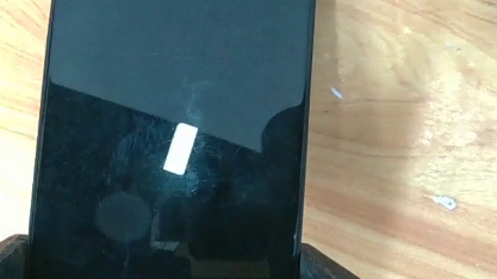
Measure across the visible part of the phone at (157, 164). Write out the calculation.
Physical span: about 6.8 cm
Endpoints: (37, 155), (303, 177)
Span in pixels = sqrt((303 - 37)^2 + (177 - 155)^2) = 267 px
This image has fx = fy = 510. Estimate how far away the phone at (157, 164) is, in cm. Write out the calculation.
Distance from the camera = focal length * physical span / span in pixels = 510 * 6.8 / 267 = 13.0 cm
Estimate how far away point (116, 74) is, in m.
0.130
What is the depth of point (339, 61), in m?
0.151
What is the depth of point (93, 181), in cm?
13.0
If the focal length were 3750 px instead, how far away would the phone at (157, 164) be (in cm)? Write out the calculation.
Distance from the camera = focal length * physical span / span in pixels = 3750 * 6.8 / 267 = 95.5 cm
